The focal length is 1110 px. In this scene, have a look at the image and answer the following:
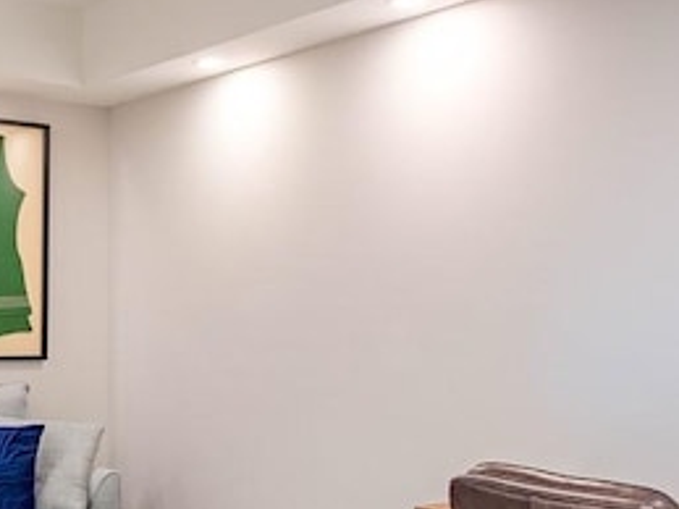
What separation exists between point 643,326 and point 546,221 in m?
0.43

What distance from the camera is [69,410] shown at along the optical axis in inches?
195

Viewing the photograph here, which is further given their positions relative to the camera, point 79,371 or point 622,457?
point 79,371

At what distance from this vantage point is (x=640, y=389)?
3157 millimetres

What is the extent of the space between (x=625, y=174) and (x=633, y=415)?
26.0 inches

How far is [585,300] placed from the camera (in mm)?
3293

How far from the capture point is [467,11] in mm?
3656

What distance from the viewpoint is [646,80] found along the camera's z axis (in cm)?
322

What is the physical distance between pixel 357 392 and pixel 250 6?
54.8 inches

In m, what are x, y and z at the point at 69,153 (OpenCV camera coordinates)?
(-1.24, -0.47, 5.02)

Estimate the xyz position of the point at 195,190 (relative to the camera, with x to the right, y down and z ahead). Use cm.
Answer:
(-60, -27, 464)

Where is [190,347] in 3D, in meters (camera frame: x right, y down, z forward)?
(-0.63, 0.39, 4.64)

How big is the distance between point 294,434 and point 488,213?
1.16 meters

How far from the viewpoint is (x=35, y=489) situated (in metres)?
4.00

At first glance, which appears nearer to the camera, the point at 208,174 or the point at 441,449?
the point at 441,449

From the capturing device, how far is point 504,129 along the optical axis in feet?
11.6

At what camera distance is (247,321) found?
436 centimetres

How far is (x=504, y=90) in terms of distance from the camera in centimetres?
354

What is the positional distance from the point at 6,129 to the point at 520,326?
251 centimetres

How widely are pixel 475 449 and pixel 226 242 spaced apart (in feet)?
4.67
